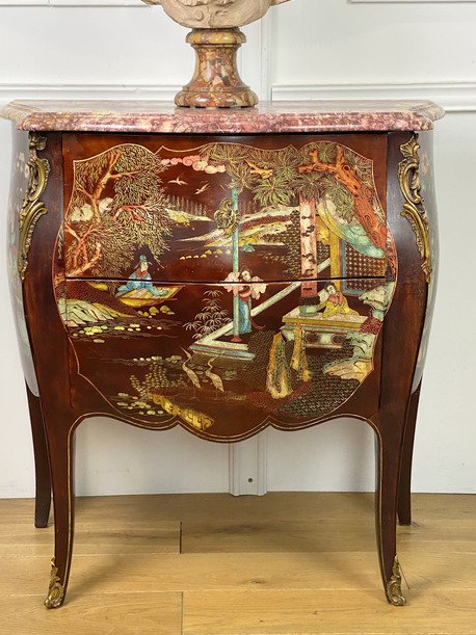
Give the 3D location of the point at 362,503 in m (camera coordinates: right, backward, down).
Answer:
(0.27, -2.11, 0.41)

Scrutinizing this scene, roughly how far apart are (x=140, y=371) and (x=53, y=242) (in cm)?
25

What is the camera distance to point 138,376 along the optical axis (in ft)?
5.21

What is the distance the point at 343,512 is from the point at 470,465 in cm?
33

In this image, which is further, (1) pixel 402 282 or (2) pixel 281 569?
(2) pixel 281 569

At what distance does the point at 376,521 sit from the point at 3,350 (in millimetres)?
886

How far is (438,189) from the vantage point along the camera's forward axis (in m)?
2.04

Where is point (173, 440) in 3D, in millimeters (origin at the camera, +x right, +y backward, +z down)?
(-143, -2137, 271)

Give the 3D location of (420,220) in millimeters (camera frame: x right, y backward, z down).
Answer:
(291, -1544, -154)

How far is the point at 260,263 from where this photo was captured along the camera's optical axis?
4.98 feet

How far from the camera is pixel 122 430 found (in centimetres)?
213

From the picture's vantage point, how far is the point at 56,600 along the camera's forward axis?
1699 millimetres

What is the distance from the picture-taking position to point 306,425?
65.0 inches

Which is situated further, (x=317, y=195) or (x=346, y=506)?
(x=346, y=506)

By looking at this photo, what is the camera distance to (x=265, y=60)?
1.97 meters

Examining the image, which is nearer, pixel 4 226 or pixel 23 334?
pixel 23 334

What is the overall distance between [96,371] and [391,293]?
1.64ft

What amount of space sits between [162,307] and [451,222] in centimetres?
80

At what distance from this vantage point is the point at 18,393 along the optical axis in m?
2.11

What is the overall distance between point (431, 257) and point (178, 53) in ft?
2.41

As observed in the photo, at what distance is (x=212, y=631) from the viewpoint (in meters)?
1.63
